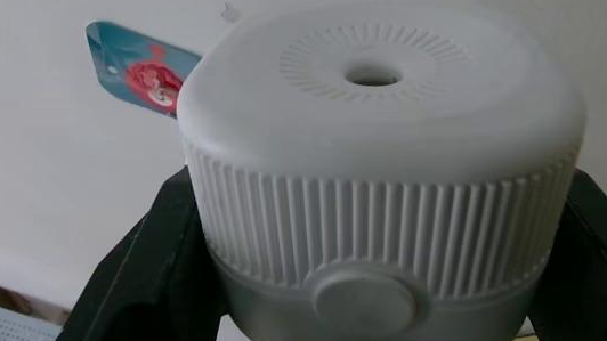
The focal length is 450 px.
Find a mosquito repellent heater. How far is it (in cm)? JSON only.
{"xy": [378, 175], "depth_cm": 5.4}
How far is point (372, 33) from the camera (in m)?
0.077
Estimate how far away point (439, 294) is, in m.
0.061
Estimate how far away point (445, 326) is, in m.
0.063
